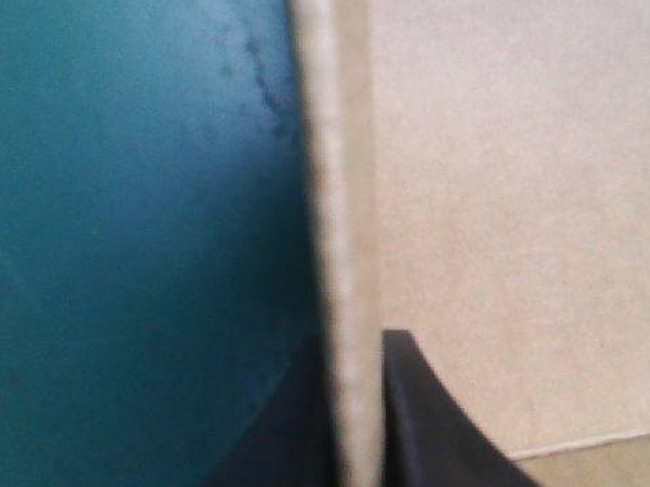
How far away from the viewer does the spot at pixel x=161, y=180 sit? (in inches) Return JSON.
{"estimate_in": 6.7}

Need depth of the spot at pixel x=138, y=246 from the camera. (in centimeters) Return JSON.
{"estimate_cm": 17.5}

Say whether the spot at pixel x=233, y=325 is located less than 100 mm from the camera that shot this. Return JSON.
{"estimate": false}

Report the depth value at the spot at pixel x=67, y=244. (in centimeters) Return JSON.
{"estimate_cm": 17.2}

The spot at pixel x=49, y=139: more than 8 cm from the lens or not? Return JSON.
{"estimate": true}

